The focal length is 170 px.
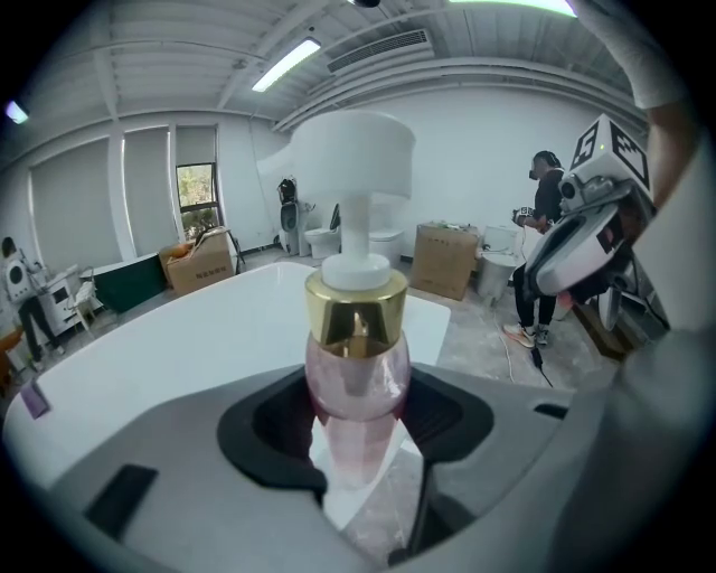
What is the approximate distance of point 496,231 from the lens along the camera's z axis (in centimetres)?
162.8

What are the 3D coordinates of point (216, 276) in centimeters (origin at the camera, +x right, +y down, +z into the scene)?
(-176.2, -7.9, 174.7)

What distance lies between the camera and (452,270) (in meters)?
1.518

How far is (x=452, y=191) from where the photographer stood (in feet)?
6.282

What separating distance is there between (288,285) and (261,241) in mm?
3433

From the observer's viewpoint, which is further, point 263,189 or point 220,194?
point 263,189

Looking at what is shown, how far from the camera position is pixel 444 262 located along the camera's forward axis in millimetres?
1530

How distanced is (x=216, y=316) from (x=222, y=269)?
67.71 inches

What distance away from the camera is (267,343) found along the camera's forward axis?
623 mm

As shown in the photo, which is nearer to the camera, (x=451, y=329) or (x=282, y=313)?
(x=282, y=313)

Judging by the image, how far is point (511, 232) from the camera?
1522 mm

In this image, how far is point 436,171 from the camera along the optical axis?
192.4 centimetres

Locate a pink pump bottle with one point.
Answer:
(359, 375)

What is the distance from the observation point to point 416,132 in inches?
72.37

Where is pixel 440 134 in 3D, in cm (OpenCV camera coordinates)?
(109.9, -199.0, 169.2)

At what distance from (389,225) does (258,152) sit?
318.0 cm

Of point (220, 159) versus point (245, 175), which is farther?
point (245, 175)

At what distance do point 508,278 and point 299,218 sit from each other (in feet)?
10.100
